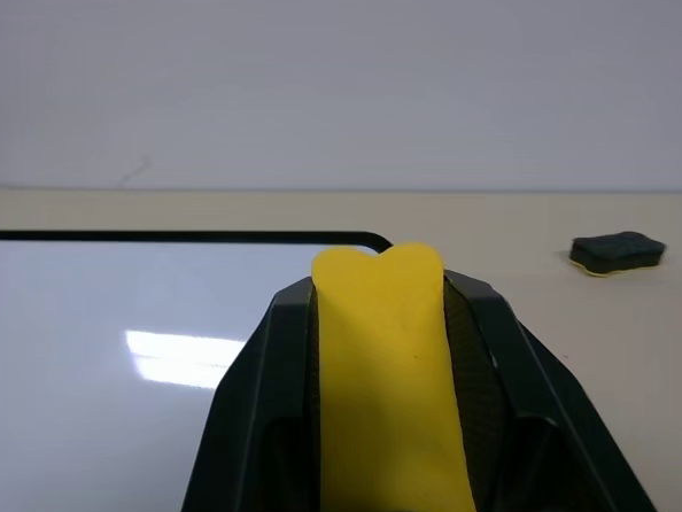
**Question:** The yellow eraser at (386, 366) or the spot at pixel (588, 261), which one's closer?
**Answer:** yellow eraser at (386, 366)

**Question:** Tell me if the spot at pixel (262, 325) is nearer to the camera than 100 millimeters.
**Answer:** yes

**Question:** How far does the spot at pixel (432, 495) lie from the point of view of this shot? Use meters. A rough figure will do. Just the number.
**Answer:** 0.08

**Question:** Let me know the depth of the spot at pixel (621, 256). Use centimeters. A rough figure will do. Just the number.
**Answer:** 25

